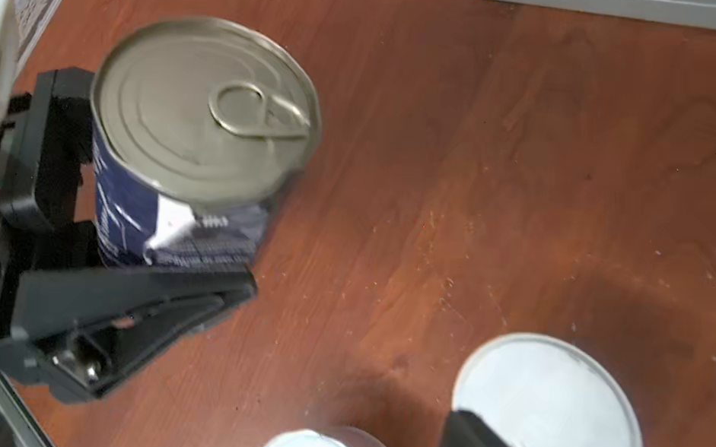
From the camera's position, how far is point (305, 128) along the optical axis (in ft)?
0.537

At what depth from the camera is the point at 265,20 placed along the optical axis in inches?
17.41

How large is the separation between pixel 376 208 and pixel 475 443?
0.909ft

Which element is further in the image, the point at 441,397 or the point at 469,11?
the point at 469,11

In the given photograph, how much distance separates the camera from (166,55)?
15.9 centimetres

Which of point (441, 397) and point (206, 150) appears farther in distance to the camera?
point (441, 397)

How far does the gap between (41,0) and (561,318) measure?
0.694m

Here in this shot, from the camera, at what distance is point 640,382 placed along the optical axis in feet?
1.014

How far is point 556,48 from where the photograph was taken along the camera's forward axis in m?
0.362

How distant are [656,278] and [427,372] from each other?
12.6 centimetres

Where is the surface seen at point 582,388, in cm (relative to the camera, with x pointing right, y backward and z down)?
(8.4, -24.5, 5.9)

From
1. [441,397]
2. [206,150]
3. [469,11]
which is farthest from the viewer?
[469,11]

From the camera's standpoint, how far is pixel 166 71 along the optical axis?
156 millimetres

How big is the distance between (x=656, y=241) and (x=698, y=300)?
0.030m

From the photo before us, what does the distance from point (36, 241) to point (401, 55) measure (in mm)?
293

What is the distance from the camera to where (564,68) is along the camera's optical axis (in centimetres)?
35.7

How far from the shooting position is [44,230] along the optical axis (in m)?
0.177

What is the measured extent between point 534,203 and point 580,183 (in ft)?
0.085

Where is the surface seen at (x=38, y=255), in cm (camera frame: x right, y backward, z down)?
(-12.1, -17.7, 1.3)

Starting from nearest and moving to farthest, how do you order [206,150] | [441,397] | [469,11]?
[206,150] → [441,397] → [469,11]

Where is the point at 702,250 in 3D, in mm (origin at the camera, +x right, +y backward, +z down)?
(166, -316, 9)

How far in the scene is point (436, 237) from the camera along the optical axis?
0.353 m

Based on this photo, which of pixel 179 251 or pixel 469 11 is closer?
pixel 179 251
